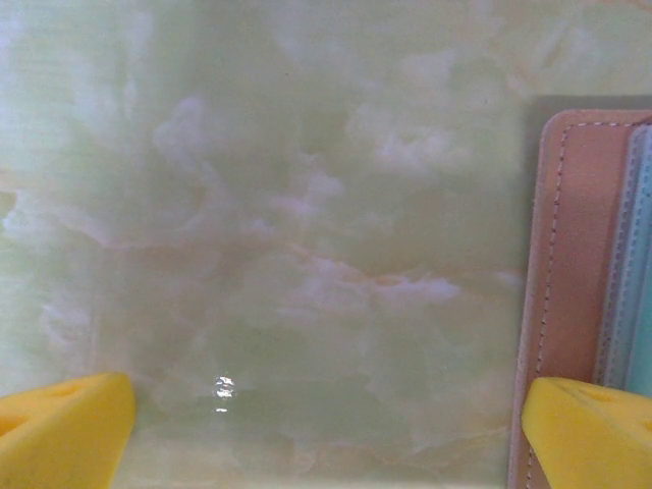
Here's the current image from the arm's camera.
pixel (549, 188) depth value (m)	0.085
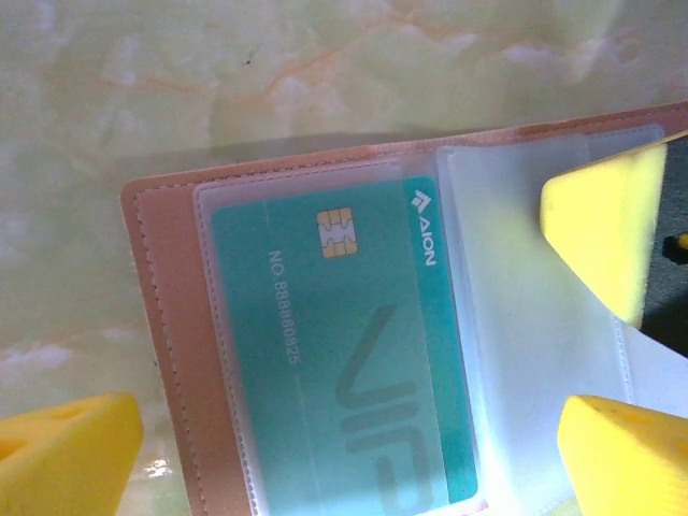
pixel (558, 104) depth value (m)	0.119
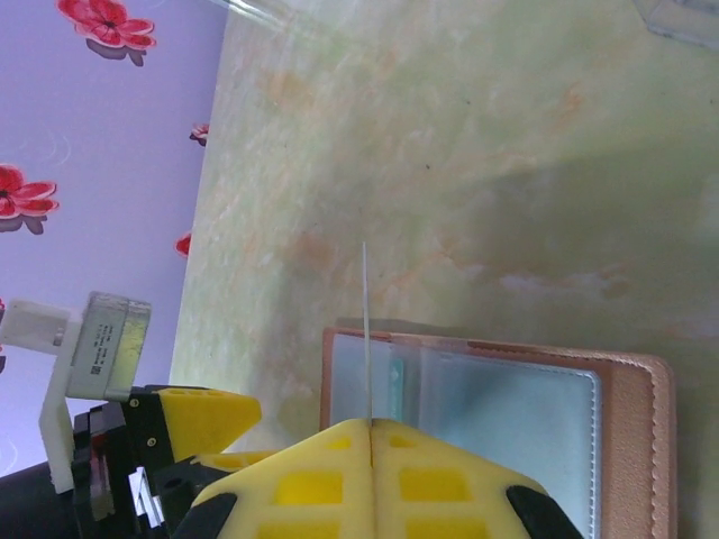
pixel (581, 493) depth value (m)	0.114
